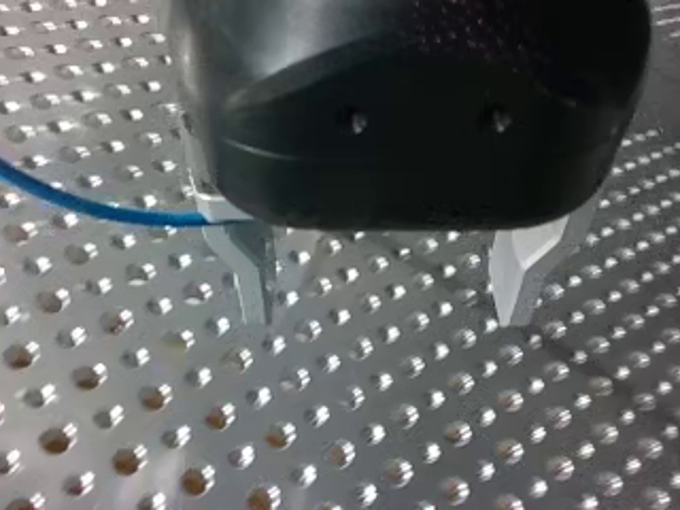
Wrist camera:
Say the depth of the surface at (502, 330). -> approx. 25.5 cm
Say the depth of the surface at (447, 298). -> approx. 25.5 cm
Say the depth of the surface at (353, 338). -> approx. 22.9 cm
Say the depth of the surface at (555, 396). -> approx. 24.4 cm
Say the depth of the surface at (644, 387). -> approx. 26.2 cm
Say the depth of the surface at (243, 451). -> approx. 19.2 cm
